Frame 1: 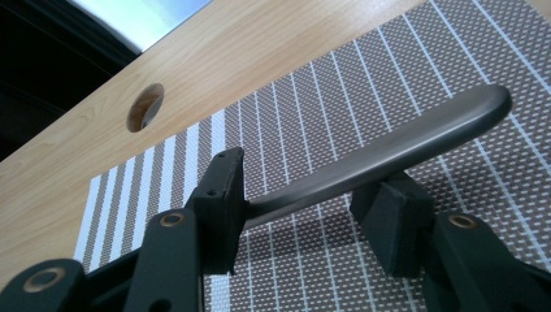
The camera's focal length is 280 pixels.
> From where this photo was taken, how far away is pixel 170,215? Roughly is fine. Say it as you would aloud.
Seventy-one millimetres.
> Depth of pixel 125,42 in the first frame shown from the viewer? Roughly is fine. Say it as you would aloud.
One thousand seven hundred twenty-seven millimetres.
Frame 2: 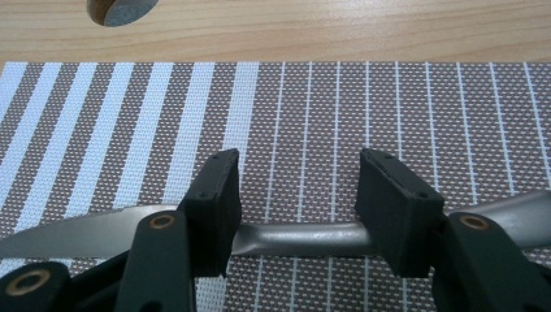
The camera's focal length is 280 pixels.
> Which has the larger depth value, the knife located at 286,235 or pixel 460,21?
Pixel 460,21.
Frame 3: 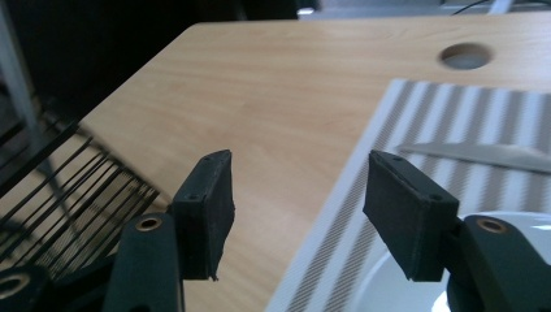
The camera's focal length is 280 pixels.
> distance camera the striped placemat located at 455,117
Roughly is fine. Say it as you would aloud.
Two hundred fifty-eight millimetres.
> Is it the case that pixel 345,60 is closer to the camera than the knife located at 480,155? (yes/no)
No.
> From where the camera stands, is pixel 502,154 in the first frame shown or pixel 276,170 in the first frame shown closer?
Pixel 502,154 in the first frame shown.
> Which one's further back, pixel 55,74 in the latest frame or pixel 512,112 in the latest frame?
Pixel 55,74 in the latest frame.
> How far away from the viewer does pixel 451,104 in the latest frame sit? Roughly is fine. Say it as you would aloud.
Two hundred sixty-eight millimetres.
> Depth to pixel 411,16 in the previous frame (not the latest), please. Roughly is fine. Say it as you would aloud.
One hundred thirty-four millimetres.
